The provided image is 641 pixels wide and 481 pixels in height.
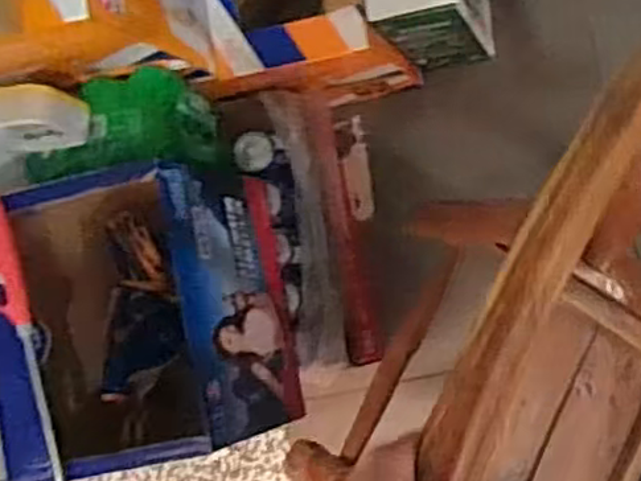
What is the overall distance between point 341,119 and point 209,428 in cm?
57.1

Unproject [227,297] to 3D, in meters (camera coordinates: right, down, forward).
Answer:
(-0.091, 0.064, 0.981)

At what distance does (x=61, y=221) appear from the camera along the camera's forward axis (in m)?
1.115

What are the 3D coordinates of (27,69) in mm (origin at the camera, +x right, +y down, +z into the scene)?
(-309, -191, 1053)

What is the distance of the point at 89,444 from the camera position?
42.67 inches

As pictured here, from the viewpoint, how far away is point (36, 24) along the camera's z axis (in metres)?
0.962

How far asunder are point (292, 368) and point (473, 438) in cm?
65.3

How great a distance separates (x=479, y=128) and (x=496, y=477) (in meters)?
0.603

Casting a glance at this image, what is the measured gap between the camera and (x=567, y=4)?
1.259 m

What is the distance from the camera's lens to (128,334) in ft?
3.656

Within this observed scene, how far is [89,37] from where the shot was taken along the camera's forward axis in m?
1.080

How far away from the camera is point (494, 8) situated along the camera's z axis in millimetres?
1251

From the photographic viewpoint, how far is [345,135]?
4.453ft

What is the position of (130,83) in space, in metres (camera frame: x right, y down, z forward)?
(-0.208, -0.184, 1.077)

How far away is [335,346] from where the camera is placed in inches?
45.35
